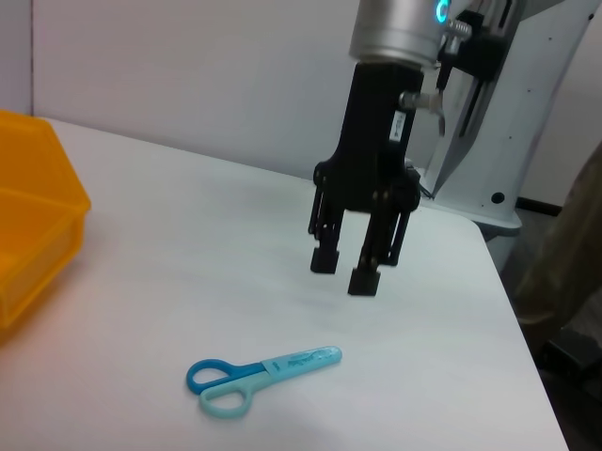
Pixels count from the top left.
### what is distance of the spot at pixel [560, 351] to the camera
154.4cm.

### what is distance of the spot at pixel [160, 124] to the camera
75.4cm.

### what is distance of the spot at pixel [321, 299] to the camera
51.4cm.

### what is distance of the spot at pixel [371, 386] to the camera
42.6cm.

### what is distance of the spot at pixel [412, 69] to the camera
38.3cm.

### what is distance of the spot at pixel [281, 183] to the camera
72.4cm.

